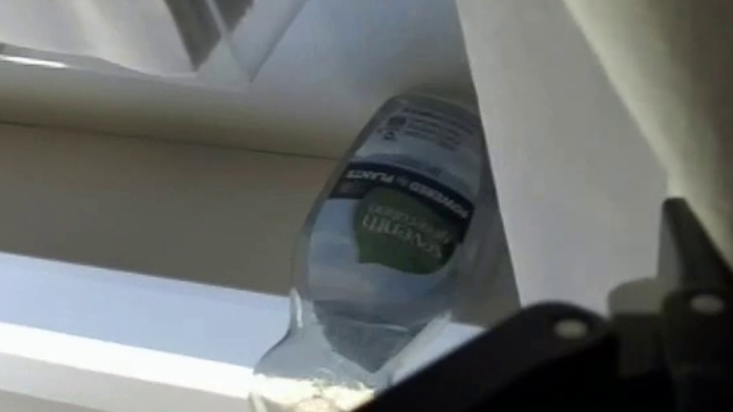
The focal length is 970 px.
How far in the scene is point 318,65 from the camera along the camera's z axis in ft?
1.82

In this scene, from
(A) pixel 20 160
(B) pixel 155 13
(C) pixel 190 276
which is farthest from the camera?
(A) pixel 20 160

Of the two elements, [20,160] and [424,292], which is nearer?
[424,292]

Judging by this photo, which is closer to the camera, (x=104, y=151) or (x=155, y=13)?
(x=155, y=13)

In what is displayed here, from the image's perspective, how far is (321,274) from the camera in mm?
494

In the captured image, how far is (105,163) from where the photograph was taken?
26.49 inches

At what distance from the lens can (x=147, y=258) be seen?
0.62 m

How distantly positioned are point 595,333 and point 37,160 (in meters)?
0.62

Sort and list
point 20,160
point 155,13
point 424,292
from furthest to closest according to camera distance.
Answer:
point 20,160
point 424,292
point 155,13

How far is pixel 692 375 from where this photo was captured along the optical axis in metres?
0.10

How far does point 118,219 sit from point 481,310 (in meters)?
0.25

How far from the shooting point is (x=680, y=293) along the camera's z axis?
126 mm

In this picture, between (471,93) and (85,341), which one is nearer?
(471,93)

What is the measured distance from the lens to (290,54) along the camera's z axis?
0.56 metres

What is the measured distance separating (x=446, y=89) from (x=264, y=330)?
199 millimetres

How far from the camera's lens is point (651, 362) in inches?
4.66

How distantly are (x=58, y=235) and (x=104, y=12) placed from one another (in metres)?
0.38

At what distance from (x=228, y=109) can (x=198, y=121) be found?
31 millimetres

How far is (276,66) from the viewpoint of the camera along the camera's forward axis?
1.866ft

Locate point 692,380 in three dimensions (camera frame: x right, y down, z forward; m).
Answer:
(0.034, 0.019, 0.099)

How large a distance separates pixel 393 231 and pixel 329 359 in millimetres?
86

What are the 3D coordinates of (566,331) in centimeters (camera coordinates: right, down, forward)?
(2.4, 1.5, 11.6)

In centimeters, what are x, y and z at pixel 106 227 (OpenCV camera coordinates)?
(-15.8, 1.2, 64.0)
